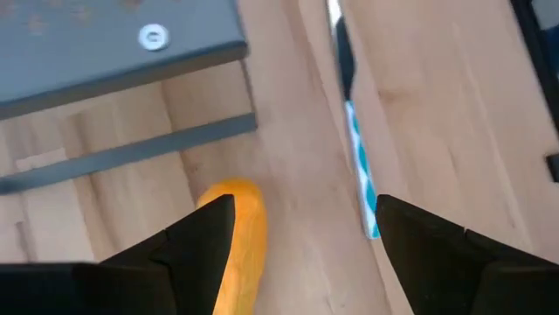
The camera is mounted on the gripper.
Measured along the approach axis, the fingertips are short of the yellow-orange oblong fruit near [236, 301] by 5.2 centimeters.
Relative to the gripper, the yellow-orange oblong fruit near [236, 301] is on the left.
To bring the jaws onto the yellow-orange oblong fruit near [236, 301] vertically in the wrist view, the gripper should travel 10.1 centimeters down.
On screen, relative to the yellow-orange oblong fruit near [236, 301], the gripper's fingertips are higher.
